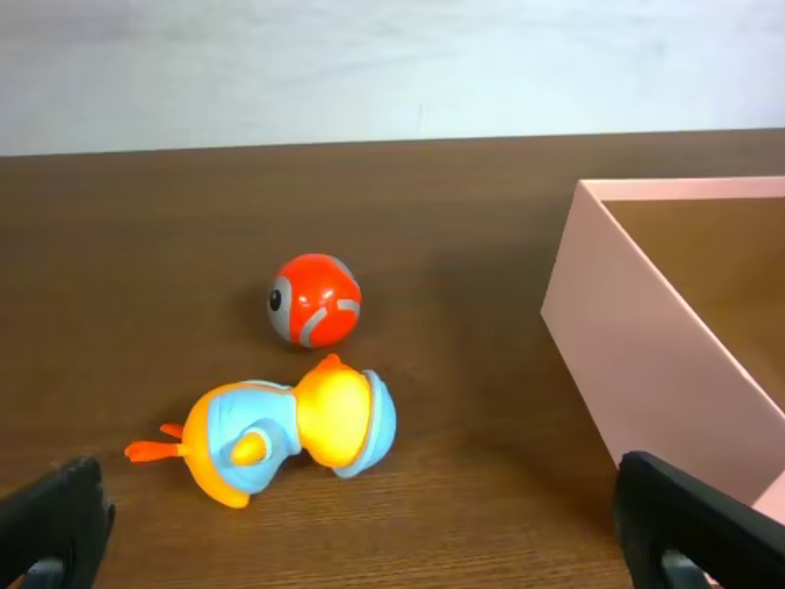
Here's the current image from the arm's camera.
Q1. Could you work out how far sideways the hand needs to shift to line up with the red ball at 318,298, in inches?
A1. 1.1 inches left, roughly.

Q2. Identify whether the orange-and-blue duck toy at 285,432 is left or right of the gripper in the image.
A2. Left, judging by the image.

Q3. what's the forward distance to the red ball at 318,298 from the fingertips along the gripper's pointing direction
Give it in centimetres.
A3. 20.7 centimetres.

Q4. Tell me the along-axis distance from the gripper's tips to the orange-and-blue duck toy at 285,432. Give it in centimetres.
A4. 11.9 centimetres along the approach axis.

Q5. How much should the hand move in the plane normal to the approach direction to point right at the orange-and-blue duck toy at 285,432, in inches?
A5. It's 1.5 inches left and 3.5 inches down in the gripper's frame.

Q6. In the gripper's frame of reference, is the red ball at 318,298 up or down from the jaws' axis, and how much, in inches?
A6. The TCP, moving up or down in the gripper's own frame to center on the red ball at 318,298, needs to go 2.6 inches down.

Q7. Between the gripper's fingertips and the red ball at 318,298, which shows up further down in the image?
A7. In the image, the gripper's fingertips appear further down.

